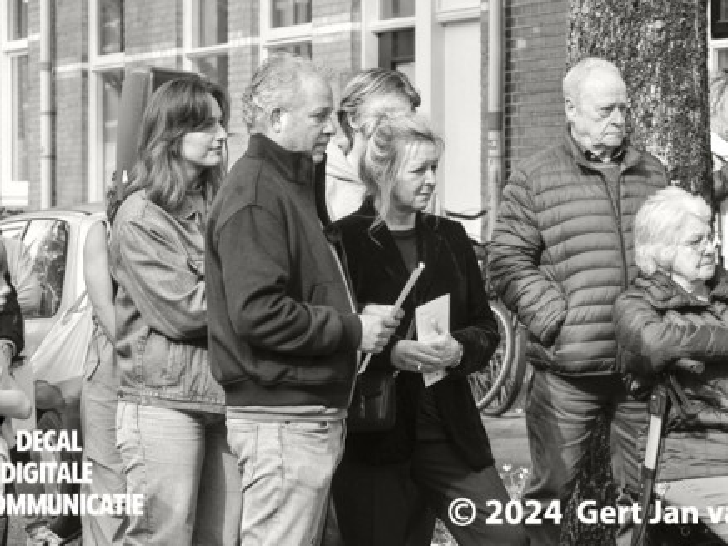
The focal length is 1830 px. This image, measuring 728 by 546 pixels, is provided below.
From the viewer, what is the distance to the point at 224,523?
5.98 m

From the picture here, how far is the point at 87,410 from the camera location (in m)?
6.86

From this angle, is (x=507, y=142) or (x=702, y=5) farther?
(x=507, y=142)

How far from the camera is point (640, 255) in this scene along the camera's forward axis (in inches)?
241

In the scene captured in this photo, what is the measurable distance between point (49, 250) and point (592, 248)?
447 cm

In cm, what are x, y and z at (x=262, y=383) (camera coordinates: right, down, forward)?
(-29, 31, 516)

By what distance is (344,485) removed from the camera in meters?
5.86

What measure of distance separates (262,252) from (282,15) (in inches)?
515

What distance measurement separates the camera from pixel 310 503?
5217 mm

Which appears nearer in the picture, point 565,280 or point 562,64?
point 565,280

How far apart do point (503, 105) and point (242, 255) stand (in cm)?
950

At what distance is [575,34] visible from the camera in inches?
284

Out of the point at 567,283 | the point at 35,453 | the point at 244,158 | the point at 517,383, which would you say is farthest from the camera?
the point at 517,383

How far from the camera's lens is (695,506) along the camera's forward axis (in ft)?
19.0

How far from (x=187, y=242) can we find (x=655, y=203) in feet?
5.12

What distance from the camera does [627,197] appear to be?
6470 millimetres

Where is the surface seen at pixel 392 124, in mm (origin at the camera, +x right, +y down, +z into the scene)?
(91, -479, 5886)

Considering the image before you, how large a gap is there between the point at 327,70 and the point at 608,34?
69.8 inches

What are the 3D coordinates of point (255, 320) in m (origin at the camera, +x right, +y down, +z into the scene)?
(-0.30, 0.13, 5.04)

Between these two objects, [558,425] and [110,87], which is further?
[110,87]

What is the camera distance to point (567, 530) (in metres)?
6.90

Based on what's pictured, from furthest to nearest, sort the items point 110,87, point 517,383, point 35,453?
point 110,87, point 517,383, point 35,453

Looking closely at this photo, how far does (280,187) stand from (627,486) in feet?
6.38
